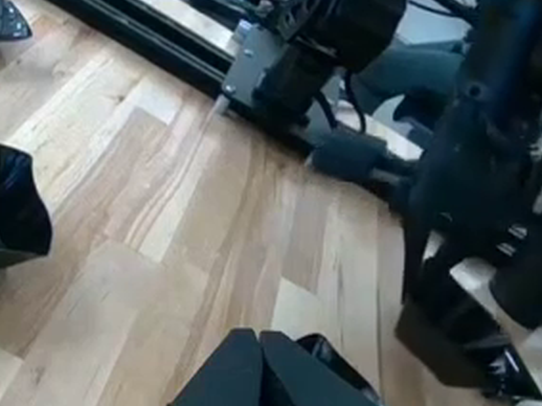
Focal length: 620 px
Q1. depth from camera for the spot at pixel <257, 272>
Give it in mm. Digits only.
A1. 465

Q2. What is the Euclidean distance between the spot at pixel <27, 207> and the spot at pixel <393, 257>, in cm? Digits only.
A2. 35

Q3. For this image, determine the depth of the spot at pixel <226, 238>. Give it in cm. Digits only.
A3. 47

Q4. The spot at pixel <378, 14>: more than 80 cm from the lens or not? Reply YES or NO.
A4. NO

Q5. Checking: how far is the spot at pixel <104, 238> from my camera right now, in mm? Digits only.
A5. 404

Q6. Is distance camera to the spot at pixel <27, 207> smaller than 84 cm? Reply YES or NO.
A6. YES

